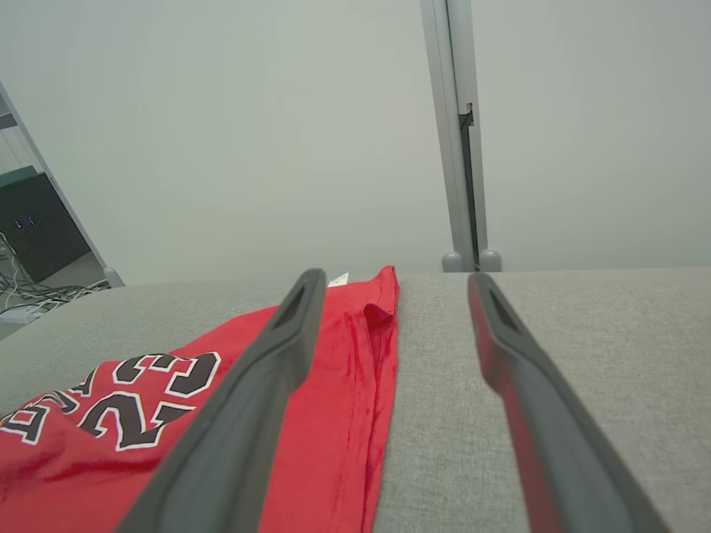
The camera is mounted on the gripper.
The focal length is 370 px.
Question: depth of the spot at pixel (75, 46)
Answer: 29.2 in

Question: What's the as-the-crow-flies distance from the spot at pixel (499, 306) to the spot at pixel (75, 46)?
Answer: 38.6 in

Question: What is the distance between the camera and the spot at pixel (424, 51)?
Answer: 20.3 in

Question: Is it more than 5 in from the camera to the spot at pixel (563, 342)? (Y/N)
Answer: Y

Question: What's the depth to the spot at pixel (499, 306)?
Answer: 3.5 in

Question: What's the depth of the spot at pixel (7, 179) in this frame?
Answer: 70.7 in

